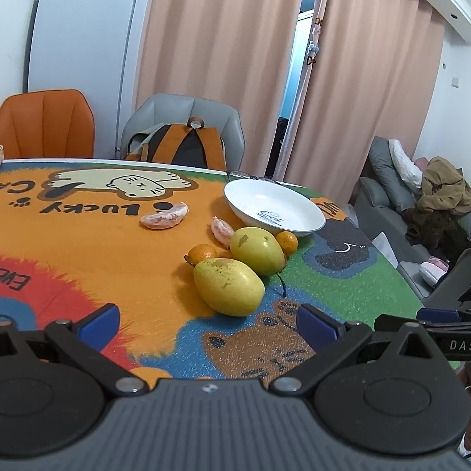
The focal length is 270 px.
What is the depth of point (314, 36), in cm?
129.2
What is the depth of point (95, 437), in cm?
4.0
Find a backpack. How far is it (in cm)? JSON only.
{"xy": [194, 144], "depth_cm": 90.8}
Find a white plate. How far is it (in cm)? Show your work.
Location: (270, 207)
Opposite edges: (224, 191), (323, 225)
Apparent size = sqrt((323 - 224)^2 + (225 - 191)^2) = 105 px
Real size: about 19.9 cm
Depth = focal length * real size / apparent size = 270 * 19.9 / 105 = 51.2 cm
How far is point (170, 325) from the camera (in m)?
0.28
